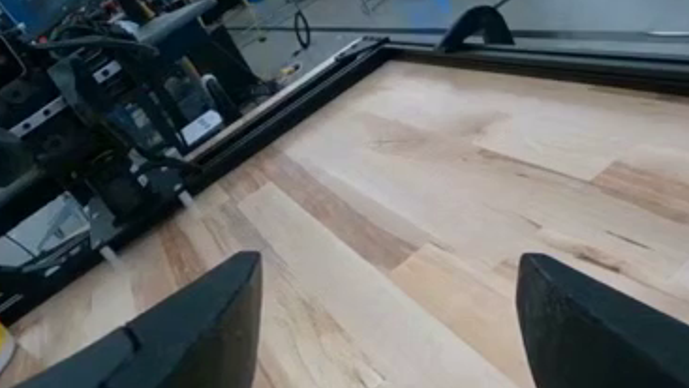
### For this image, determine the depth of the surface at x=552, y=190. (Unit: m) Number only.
0.395

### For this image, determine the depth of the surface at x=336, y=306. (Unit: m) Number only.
0.406

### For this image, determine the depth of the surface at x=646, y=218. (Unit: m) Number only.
0.333

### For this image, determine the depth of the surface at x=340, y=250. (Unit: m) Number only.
0.463

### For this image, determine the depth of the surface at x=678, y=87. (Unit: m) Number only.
0.409

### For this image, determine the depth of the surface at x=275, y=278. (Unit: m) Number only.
0.476

